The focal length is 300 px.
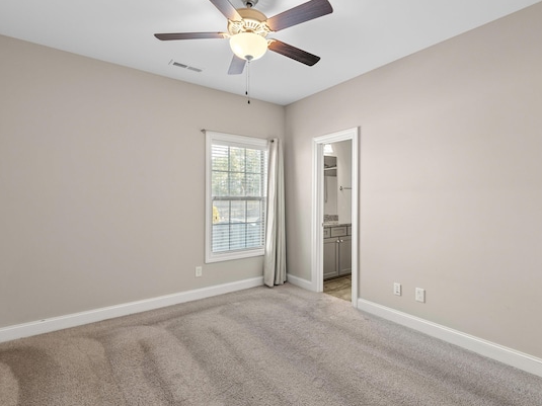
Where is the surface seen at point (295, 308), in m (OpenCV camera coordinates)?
(0.30, 1.28, 3.63)

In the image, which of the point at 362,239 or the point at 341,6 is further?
the point at 362,239

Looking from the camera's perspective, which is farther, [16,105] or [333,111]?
[333,111]

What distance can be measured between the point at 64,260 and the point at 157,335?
4.05 feet

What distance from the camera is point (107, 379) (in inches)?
90.7

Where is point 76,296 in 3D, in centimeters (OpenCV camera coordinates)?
(-201, 97, 326)

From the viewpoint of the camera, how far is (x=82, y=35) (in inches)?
114

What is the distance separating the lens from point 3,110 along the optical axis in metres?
2.93

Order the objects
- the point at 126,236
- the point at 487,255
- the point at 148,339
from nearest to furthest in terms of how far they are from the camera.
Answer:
the point at 487,255 → the point at 148,339 → the point at 126,236

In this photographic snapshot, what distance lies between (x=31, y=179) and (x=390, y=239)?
3.68m

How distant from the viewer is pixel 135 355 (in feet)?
8.60

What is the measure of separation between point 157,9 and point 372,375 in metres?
3.29

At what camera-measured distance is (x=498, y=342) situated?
93.4 inches

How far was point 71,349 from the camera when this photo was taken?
2.75 m

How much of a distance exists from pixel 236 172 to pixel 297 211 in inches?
42.4

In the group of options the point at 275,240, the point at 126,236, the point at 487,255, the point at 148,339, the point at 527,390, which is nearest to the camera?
the point at 527,390

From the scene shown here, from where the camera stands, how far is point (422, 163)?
2934 millimetres

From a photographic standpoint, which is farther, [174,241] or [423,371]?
[174,241]

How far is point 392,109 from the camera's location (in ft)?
10.6

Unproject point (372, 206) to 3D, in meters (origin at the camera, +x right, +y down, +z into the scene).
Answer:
(1.19, 0.04, 3.47)

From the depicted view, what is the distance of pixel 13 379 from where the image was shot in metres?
2.34

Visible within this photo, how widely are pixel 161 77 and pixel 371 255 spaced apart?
3.31m

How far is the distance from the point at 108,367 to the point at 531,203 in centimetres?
353
